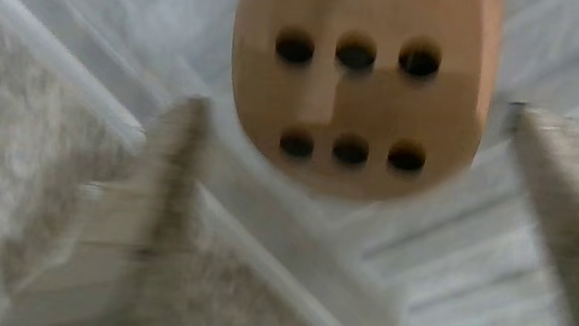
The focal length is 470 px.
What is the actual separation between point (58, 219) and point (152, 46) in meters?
0.103

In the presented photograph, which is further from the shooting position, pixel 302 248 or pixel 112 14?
pixel 302 248

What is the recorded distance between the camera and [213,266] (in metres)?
0.203

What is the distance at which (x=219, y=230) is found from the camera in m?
0.186

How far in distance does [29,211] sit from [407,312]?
0.165m

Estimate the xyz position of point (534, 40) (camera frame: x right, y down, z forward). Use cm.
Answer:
(6.2, -3.1, 11.4)

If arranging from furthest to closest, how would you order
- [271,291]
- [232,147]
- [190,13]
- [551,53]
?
[271,291] > [232,147] > [190,13] > [551,53]

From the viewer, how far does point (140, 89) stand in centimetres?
15.8

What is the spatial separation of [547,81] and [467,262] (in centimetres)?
6.9

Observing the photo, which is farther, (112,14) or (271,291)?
(271,291)

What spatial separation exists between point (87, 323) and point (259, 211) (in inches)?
4.19

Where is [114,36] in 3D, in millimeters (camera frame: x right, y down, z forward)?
(-55, -40, 150)

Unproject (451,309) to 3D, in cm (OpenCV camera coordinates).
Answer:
(6.0, 5.4, 17.2)

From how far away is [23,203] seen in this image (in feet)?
0.691

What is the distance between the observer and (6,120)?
0.187 m

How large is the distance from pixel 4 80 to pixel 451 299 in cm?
18.1

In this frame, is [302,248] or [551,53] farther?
[302,248]

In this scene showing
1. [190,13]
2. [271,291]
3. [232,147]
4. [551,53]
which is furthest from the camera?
[271,291]

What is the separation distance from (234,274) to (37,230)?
9.2cm

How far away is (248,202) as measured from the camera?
171 millimetres

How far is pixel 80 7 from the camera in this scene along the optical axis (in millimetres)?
148

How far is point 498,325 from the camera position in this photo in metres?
0.170

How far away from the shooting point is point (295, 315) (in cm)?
21.0
